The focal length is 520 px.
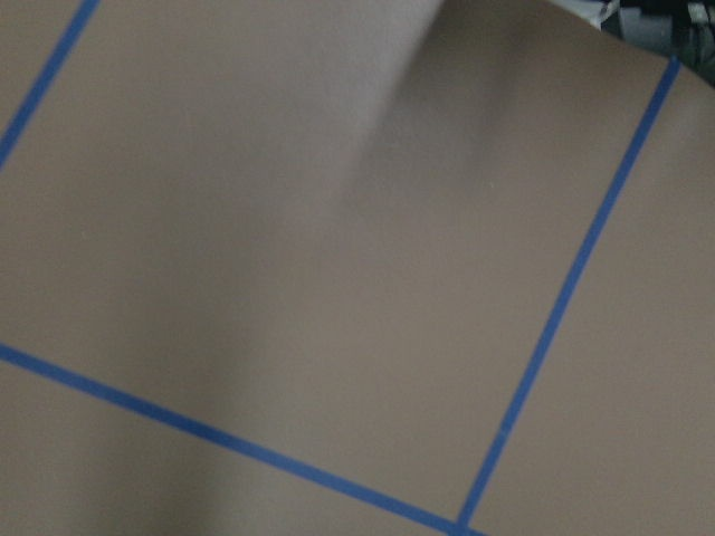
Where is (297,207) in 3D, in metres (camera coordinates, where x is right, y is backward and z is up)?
(-0.043, -0.367, 0.042)

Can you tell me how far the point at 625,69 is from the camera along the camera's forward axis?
0.413 m

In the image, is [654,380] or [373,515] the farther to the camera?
[654,380]

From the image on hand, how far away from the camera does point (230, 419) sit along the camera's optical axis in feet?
1.153

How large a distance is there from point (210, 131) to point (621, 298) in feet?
1.094

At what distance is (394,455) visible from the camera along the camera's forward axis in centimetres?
36.7

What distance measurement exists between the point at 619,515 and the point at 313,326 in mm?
275

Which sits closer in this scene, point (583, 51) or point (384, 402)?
point (384, 402)

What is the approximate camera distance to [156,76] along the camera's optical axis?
359 mm

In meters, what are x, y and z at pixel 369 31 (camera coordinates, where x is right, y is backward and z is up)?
(0.009, -0.383, 0.174)

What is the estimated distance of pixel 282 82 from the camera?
0.371 metres

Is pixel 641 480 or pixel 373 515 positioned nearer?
pixel 373 515

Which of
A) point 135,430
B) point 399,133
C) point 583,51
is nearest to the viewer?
point 135,430

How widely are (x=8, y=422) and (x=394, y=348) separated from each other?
10.19 inches

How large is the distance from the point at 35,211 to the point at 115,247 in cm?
5.6

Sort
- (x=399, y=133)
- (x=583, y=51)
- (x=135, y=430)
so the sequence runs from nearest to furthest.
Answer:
(x=135, y=430) → (x=399, y=133) → (x=583, y=51)

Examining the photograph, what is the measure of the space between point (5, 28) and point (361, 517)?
41.5 cm

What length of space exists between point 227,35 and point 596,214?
0.308 meters

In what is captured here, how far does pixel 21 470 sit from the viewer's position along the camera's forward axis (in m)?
0.330

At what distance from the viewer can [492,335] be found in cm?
38.3

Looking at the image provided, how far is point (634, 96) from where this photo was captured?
0.413m

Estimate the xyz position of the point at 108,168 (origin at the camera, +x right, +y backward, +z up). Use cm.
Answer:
(-16.9, -34.9, 6.7)

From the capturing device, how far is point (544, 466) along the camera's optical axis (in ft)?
1.259
